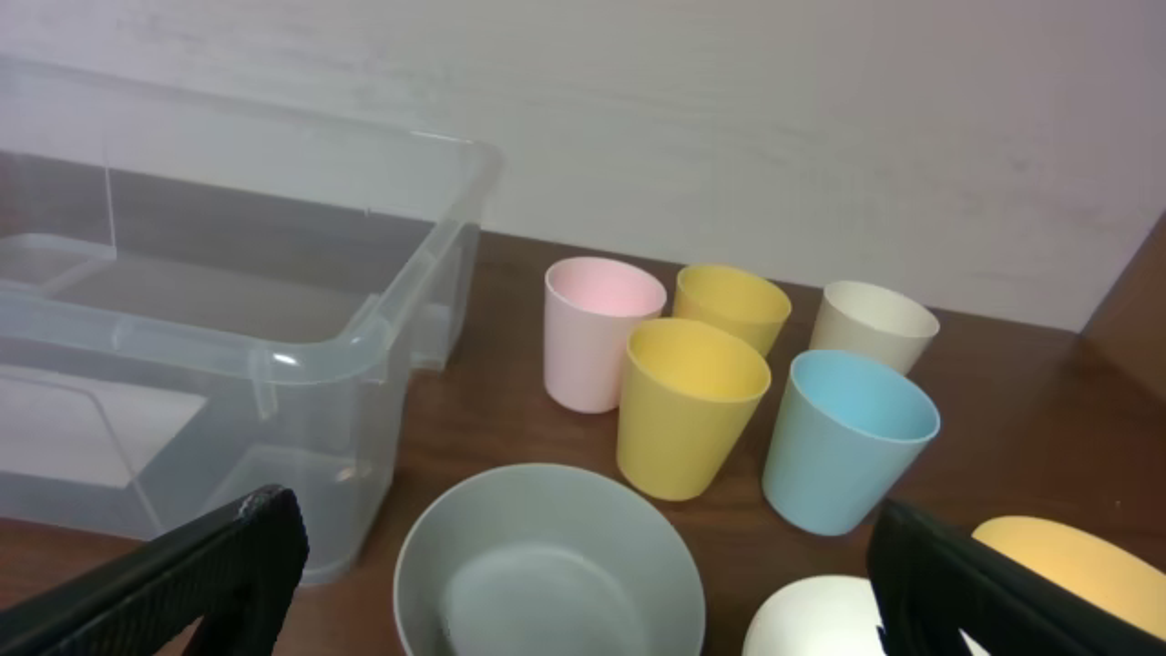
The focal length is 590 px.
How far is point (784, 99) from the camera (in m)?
0.543
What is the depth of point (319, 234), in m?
0.431
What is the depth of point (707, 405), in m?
0.281
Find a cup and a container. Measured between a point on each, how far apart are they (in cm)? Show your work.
Cup: at (695, 372), depth ≈ 34.3 cm
Container: at (241, 235), depth ≈ 44.0 cm
Difference across the image ≈ 33.3 cm
Depth difference = 44.0 − 34.3 = 9.7 cm
Straight-line distance = √(difference across the image² + depth difference²) = √(33.3² + 9.7²) = 34.7 cm
